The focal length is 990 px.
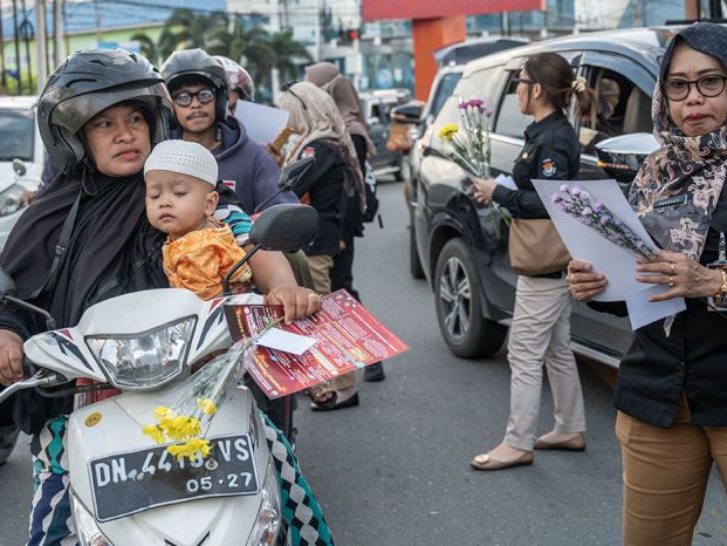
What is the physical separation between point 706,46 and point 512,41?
53.2ft

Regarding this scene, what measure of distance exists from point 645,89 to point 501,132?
140 cm

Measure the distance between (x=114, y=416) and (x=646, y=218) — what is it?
60.1 inches

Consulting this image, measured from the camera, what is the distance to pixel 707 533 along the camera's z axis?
4172 mm

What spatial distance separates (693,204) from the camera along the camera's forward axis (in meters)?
2.64

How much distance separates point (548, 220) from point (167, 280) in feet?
7.64

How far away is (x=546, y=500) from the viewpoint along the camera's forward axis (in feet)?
15.1

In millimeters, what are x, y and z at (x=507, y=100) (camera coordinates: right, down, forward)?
(920, -1103, 6313)

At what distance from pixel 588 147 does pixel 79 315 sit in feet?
10.5

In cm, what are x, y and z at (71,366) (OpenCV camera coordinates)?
(-74, 24, 249)

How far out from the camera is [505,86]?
20.9 feet

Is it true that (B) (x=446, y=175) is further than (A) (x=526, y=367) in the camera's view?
Yes

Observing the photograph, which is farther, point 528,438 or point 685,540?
point 528,438

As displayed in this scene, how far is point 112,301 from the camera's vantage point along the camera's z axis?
2.61 m

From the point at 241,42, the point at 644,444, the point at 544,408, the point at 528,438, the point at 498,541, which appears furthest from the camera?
the point at 241,42

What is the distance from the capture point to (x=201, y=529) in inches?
91.2

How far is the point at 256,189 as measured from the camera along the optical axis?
467cm

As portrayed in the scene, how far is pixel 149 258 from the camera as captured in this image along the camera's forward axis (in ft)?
10.0

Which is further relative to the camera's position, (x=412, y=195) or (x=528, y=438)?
(x=412, y=195)

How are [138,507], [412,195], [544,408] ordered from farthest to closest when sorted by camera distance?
[412,195] > [544,408] > [138,507]

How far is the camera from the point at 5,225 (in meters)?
9.53

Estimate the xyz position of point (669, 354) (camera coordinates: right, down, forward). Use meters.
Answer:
(0.84, 0.22, 2.74)

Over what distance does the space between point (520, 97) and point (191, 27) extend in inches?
2203
